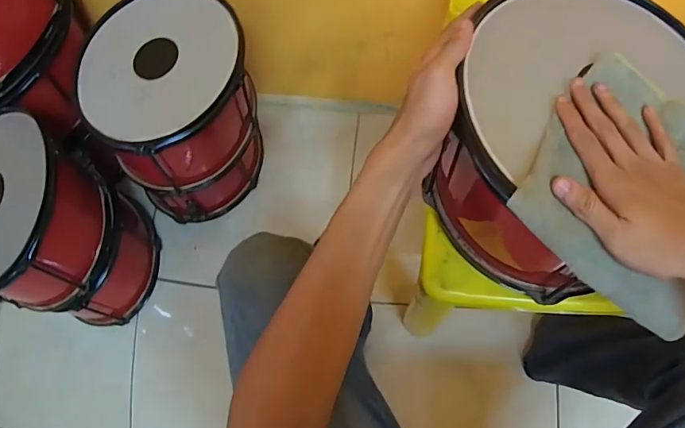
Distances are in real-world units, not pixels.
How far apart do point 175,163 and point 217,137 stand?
0.08 metres

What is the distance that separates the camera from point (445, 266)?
0.48m

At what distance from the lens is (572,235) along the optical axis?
295mm

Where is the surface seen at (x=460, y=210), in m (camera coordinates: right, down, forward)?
(0.118, -0.003, 0.478)

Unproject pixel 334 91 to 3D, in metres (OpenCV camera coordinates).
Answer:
(-0.021, -0.243, 0.967)

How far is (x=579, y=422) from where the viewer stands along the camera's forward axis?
0.76 metres

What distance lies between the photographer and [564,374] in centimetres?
66.3

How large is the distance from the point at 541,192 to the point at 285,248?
8.29 inches

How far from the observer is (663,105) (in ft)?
1.06

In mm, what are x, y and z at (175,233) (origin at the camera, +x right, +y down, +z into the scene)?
(-333, 41, 926)

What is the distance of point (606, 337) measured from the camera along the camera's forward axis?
0.55 m

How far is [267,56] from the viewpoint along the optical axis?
902mm

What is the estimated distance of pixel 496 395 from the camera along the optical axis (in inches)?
31.77

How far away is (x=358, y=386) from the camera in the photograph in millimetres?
404
